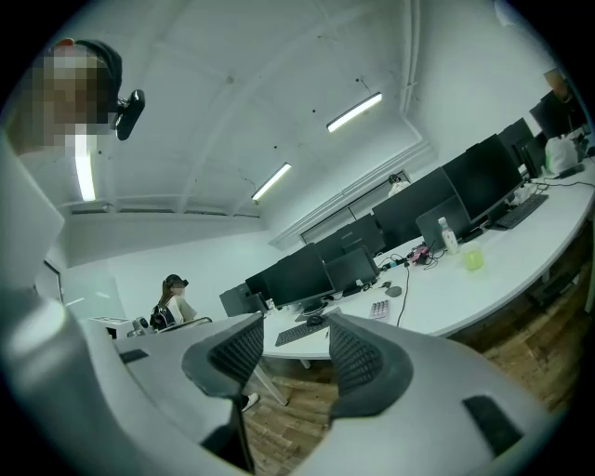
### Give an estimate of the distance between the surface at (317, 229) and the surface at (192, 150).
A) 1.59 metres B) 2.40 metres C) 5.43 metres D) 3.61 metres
D)

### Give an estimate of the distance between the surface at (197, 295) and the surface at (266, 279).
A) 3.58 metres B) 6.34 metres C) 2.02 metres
C)

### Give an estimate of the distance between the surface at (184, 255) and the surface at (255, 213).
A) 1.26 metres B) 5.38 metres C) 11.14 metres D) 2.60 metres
D)

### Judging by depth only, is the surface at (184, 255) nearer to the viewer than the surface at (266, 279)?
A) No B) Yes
A)

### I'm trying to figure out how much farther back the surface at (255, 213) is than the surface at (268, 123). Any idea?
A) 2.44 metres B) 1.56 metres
A)

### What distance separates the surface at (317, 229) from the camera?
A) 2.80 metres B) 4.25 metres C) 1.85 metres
B)

